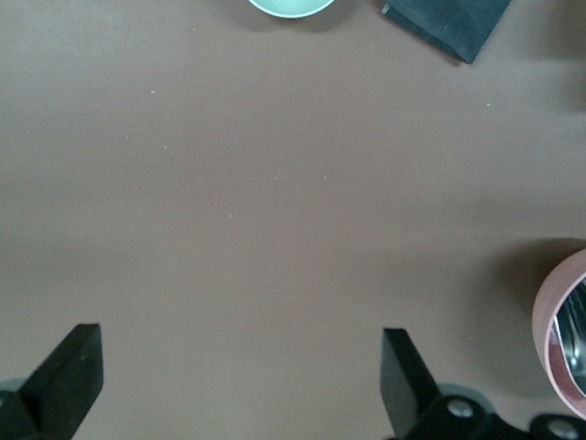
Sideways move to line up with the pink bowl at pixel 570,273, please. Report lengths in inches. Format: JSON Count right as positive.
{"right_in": 12.1}
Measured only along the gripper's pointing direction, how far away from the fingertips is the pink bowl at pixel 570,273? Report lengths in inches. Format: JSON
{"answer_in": 11.7}
